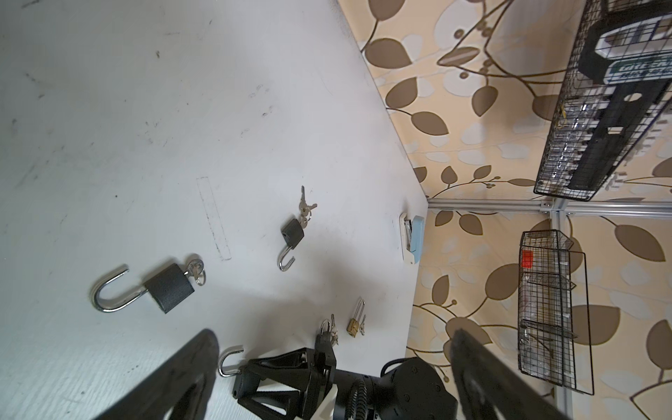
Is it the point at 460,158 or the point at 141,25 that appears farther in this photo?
the point at 460,158

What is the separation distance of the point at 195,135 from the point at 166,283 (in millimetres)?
134

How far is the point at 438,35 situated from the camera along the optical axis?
0.452 metres

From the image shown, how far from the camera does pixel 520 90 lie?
1.635 feet

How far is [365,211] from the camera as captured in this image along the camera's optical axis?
53.3 cm

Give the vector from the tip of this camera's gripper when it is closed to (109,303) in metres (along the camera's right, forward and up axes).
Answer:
(-0.180, 0.093, -0.019)

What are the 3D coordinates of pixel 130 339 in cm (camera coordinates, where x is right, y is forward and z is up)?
(-17.4, 19.9, -10.3)

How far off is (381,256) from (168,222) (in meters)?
0.486

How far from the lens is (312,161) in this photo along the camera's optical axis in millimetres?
380

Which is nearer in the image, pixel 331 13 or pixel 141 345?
pixel 141 345

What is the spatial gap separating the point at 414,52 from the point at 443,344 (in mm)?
836

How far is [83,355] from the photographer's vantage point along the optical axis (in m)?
0.177

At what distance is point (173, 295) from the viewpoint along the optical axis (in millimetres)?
214

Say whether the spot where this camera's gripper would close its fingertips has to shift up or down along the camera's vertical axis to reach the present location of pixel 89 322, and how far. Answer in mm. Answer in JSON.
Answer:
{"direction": "down", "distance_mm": 29}

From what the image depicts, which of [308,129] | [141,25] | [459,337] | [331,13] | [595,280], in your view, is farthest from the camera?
[595,280]

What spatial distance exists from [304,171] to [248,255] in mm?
145

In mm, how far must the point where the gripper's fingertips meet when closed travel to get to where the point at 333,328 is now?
383

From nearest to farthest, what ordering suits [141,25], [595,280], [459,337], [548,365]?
[459,337] → [141,25] → [548,365] → [595,280]

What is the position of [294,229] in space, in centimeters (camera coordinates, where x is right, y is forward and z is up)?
(-5.8, 33.6, -2.6)

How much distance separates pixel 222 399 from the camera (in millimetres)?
268

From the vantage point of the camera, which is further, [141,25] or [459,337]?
[141,25]

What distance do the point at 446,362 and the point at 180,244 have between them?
2.910 ft

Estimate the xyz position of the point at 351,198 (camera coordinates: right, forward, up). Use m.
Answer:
(0.032, 0.478, 0.022)

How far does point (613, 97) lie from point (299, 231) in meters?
0.462

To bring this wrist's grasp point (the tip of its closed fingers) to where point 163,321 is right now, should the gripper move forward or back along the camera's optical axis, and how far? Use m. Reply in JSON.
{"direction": "forward", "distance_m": 0.124}

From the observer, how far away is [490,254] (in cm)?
85.2

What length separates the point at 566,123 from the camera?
36.1cm
